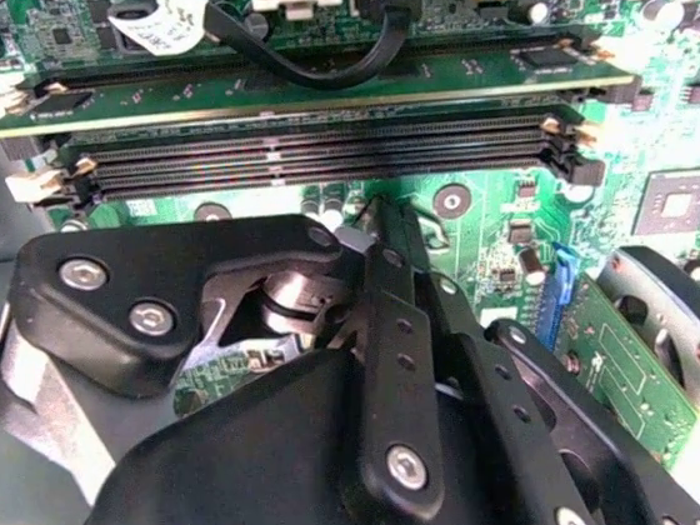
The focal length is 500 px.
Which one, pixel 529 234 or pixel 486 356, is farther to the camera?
pixel 529 234

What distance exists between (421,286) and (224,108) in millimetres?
64

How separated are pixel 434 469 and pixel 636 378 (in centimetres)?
9.0

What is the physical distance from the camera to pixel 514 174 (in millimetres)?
151

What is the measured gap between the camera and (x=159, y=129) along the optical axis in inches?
5.41

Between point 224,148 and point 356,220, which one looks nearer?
point 224,148

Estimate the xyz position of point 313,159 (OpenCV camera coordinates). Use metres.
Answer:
(-0.011, -0.029, 0.140)

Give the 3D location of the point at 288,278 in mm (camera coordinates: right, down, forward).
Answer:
(-14, 3, 109)

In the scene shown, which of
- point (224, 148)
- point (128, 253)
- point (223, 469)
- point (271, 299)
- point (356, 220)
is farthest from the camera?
point (356, 220)

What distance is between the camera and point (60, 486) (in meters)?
0.160

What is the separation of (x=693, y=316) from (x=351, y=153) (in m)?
0.093

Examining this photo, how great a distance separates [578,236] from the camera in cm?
16.5

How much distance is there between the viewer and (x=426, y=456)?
0.067 m

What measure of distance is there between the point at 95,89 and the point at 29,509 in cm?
12.3

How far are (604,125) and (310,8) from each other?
7.9 centimetres

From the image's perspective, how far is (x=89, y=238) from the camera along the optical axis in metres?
0.080

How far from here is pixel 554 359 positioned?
117mm

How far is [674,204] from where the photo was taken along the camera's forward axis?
158 mm

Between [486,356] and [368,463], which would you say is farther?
[486,356]

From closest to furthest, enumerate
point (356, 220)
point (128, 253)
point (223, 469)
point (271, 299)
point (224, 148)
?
point (223, 469), point (128, 253), point (271, 299), point (224, 148), point (356, 220)

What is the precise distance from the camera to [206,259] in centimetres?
9.0

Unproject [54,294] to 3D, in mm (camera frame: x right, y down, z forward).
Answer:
(-41, 4, 68)

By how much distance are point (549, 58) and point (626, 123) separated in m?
0.048
